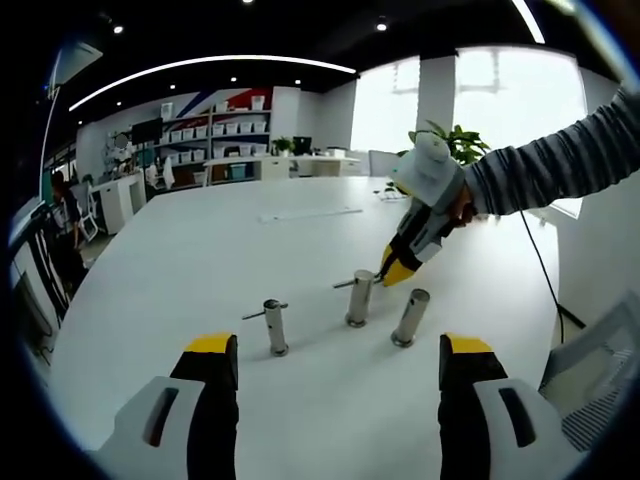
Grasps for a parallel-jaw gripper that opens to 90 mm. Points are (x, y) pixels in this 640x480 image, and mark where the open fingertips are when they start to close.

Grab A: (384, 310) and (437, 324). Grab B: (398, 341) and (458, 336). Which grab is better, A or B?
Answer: A

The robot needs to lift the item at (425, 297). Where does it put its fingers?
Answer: [[381, 319], [438, 315]]

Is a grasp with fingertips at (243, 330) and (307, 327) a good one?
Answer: Yes

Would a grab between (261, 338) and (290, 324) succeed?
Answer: Yes

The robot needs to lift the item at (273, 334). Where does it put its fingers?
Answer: [[255, 331], [295, 327]]

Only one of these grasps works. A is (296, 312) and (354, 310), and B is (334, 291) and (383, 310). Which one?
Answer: B

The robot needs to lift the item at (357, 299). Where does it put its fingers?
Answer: [[342, 293], [379, 301]]

